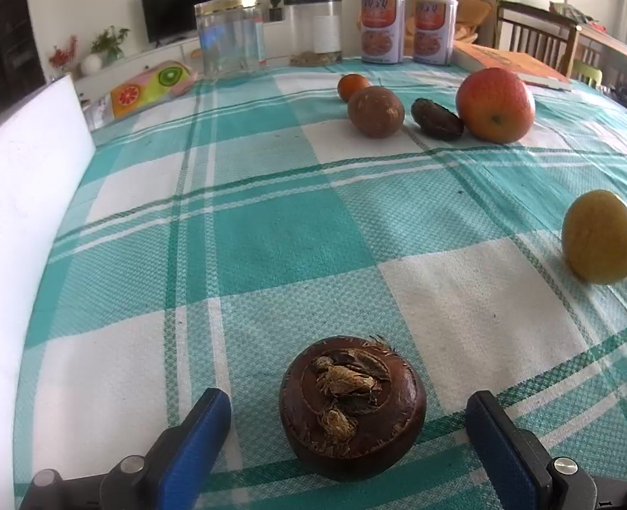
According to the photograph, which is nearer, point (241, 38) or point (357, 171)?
point (357, 171)

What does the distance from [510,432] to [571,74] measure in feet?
7.89

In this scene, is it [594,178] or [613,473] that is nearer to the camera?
[613,473]

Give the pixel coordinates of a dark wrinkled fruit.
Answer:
(436, 119)

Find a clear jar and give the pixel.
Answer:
(229,35)

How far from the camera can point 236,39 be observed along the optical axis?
396mm

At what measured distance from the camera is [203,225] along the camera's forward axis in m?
0.19

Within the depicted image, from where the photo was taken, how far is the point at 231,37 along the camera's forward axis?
392 millimetres

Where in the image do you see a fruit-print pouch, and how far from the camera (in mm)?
(149, 85), 380 mm

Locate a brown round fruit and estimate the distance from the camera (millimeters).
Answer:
[376, 110], 229 millimeters

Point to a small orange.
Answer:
(352,85)

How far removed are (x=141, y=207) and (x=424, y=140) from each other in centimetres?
21.5

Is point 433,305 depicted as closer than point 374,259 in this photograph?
Yes

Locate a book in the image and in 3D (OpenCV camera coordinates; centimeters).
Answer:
[509, 64], at (30.9, -33.2, 43.5)

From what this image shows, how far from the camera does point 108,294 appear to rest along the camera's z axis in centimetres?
16.0

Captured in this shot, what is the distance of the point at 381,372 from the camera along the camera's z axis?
0.305ft

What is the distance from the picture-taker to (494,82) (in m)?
0.22

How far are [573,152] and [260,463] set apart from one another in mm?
355

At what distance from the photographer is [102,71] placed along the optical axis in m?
2.02

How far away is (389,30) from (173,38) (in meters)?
2.56

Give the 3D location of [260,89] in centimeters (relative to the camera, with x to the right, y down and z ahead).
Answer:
(-6.7, -20.3, 38.0)

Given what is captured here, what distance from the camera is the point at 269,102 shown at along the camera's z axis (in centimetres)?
33.6

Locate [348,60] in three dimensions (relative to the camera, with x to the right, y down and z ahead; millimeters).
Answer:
(48, -307, 475)
